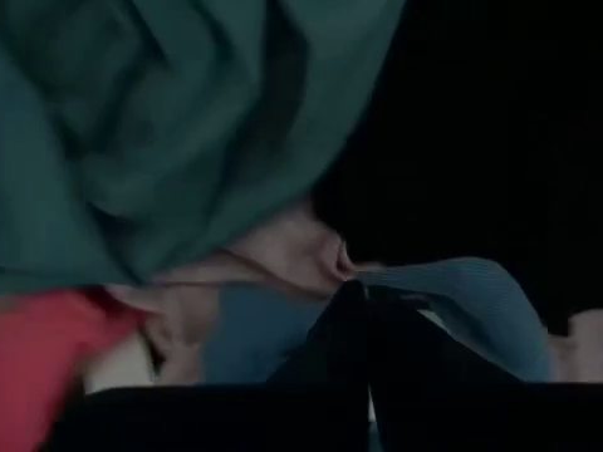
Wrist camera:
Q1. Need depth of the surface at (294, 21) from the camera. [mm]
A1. 145 millimeters

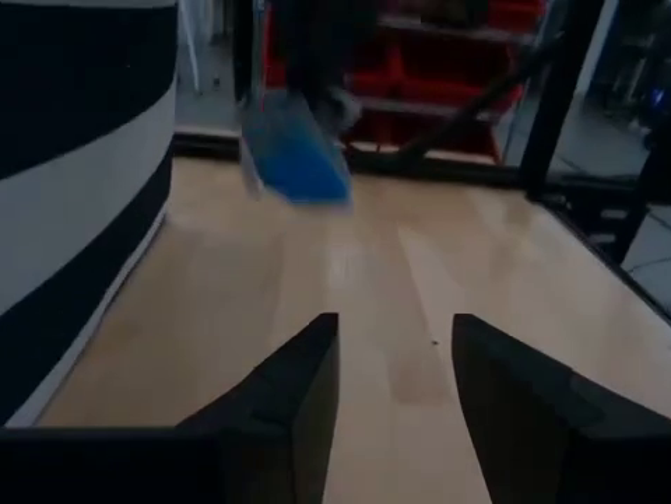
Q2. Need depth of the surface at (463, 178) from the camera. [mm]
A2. 726 millimeters

